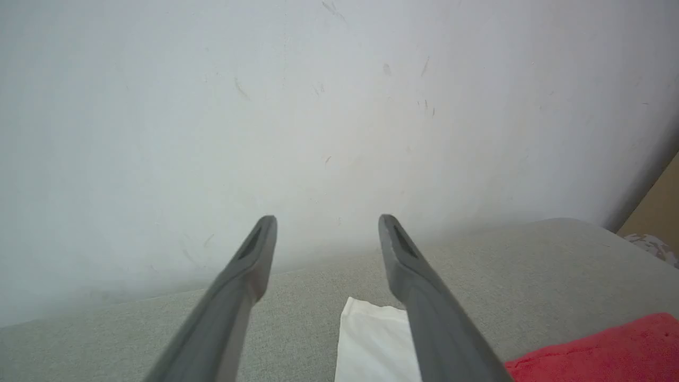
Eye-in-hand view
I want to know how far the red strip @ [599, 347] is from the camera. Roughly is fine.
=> Around 0.27 metres.
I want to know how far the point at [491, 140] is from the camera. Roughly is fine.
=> Around 0.49 metres.
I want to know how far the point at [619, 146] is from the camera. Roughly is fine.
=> Around 0.65 metres.
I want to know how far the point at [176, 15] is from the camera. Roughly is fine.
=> Around 0.27 metres.
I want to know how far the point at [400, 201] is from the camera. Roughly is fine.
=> Around 0.49 metres.
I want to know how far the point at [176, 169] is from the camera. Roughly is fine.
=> Around 0.35 metres.
